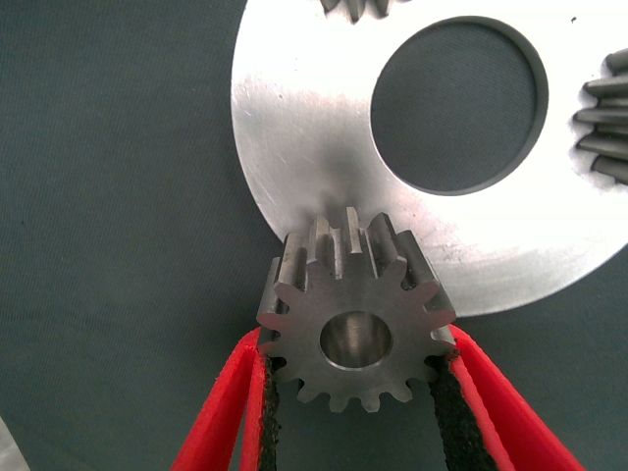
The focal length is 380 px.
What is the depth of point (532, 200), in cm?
11.7
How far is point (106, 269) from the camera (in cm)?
14.9
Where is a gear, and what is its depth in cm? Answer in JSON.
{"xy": [356, 309], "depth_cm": 7.5}
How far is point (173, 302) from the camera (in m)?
0.15
